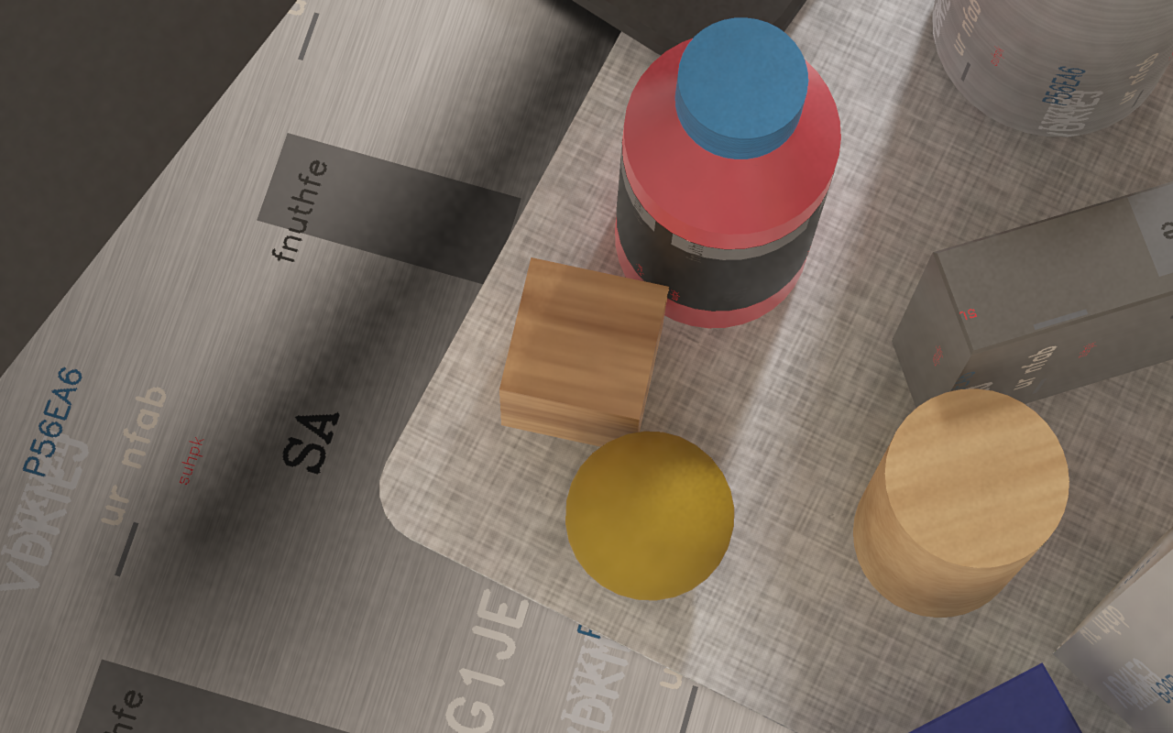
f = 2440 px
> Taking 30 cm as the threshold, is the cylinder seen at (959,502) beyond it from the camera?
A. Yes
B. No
A
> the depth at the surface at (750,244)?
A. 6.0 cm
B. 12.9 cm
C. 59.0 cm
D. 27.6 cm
C
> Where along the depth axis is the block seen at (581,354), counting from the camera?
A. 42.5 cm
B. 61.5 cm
B
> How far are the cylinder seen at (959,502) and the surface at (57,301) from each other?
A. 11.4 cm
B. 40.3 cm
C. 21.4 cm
C
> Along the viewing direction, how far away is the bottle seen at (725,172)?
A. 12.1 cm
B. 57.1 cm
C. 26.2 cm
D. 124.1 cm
B
